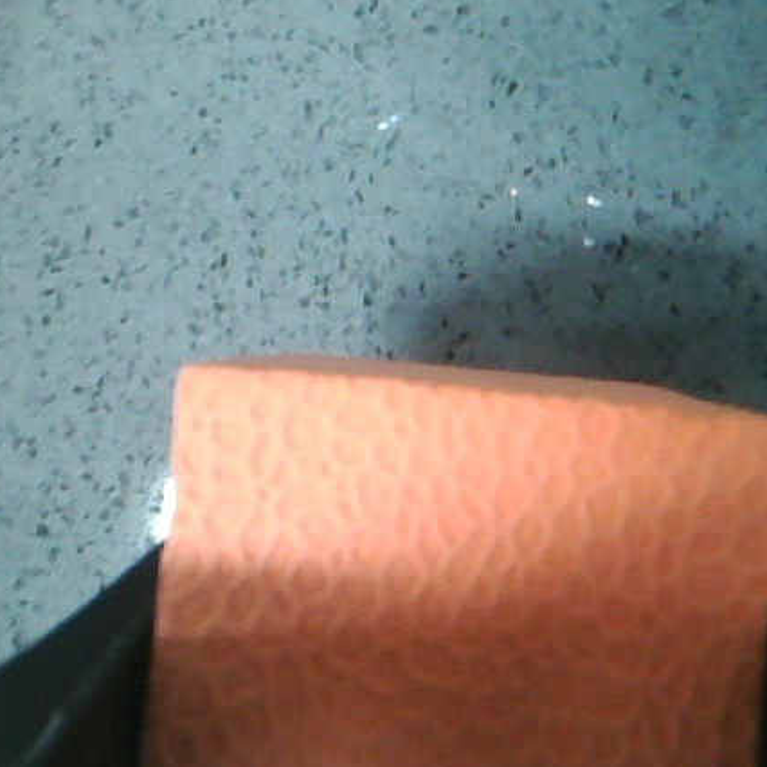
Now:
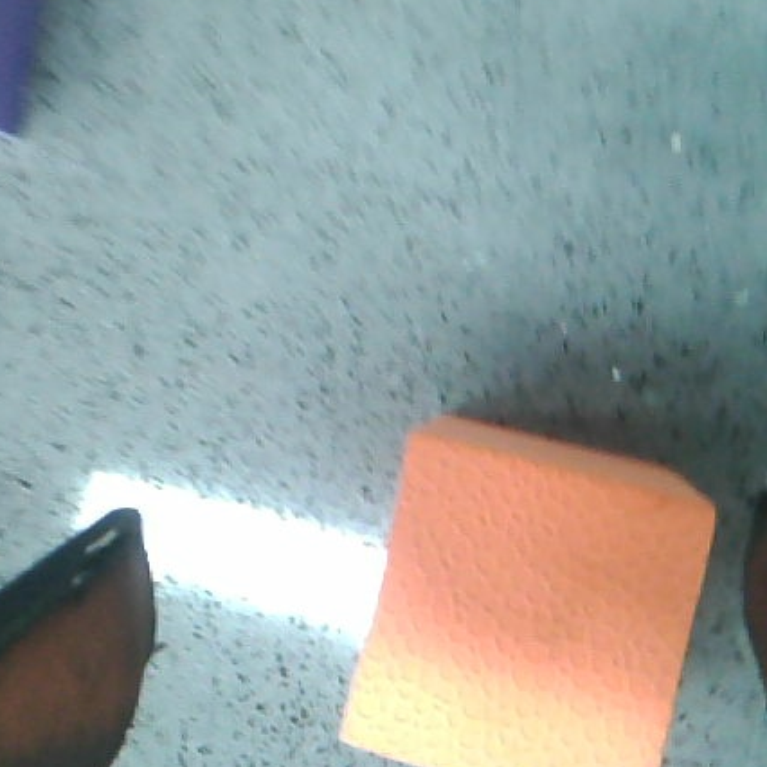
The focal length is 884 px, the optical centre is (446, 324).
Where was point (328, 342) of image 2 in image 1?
[217, 246]
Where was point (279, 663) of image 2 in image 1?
hidden
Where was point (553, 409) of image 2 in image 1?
[510, 300]
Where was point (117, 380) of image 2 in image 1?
out of view
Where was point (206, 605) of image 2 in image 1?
hidden
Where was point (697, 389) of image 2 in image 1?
[697, 252]
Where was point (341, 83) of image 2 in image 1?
out of view
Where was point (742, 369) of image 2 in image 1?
[755, 218]
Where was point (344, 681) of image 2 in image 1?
hidden
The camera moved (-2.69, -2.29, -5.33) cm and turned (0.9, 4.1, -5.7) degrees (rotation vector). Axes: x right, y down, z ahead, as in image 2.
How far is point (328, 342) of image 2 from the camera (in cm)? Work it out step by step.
In image 1: (217, 246)
Lens distortion: small
Without the rotation = (217, 246) rotated by (-0.9, -4.1, 5.7) degrees = (157, 232)
Disparity in x = 157 - 328 = -171 px
Pixels from centre = 157 - 446 = -289 px
Depth = (focal length · move right - pixels from centre · move ahead) / disparity = (884 · (-2.69) - (-289) · (-5.33)) / (-171) = (-2377.96 - 1540.37) / (-171) = -3918.33 / (-171) = 22.9 cm
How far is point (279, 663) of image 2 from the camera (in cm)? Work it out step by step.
In image 1: hidden, so can't triangulate
Depth ≈ 23.0 cm
